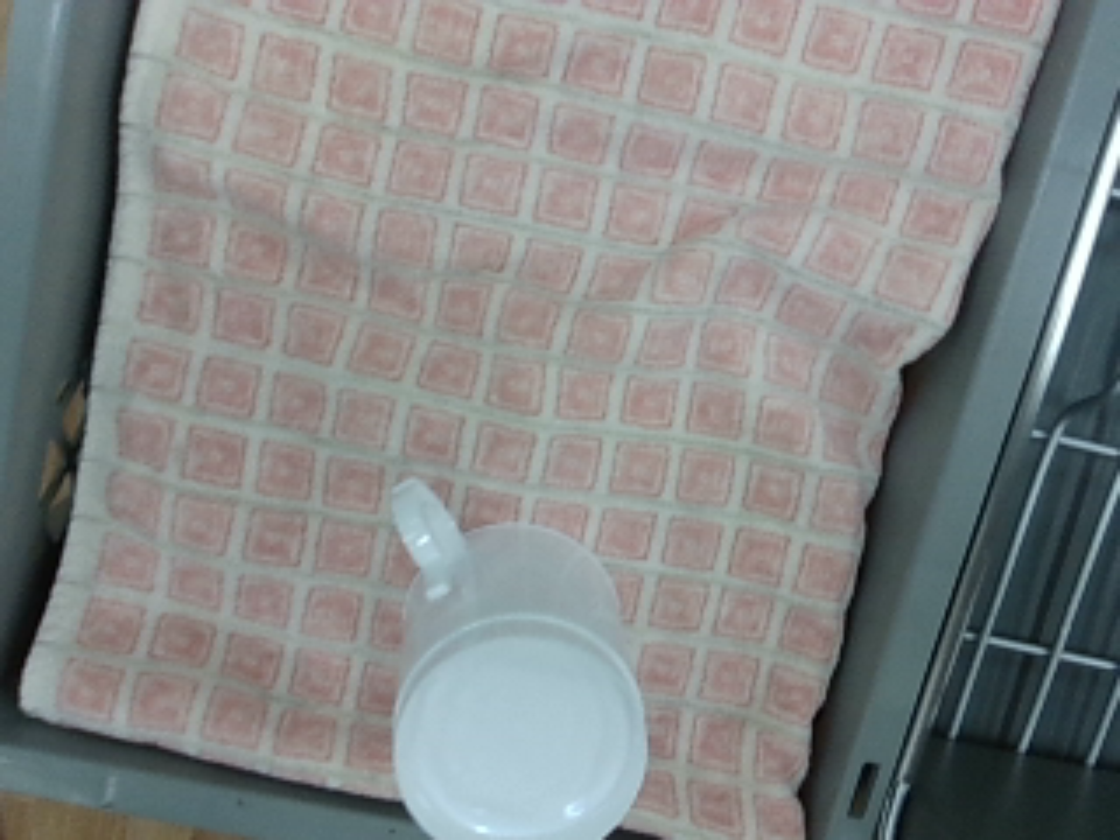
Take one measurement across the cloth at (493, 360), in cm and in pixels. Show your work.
True size: about 25.1 cm
Edges: (108, 294), (887, 428)
Apparent size = sqrt((887 - 108)^2 + (428 - 294)^2) = 790 px
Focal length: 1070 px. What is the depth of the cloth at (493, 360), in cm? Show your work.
Depth = focal length * true size / apparent size = 1070 * 25.1 / 790 = 34.0 cm
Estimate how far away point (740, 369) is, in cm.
34.5
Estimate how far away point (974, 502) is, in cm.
33.2
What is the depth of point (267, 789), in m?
0.336
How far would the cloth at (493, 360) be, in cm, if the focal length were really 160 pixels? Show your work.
Depth = focal length * true size / apparent size = 160 * 25.1 / 790 = 5.1 cm
